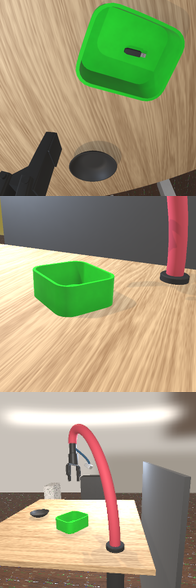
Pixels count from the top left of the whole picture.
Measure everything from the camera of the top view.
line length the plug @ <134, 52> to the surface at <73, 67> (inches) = 5.2
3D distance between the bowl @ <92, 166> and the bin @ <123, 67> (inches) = 12.7
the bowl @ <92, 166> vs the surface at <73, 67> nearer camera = surface at <73, 67>
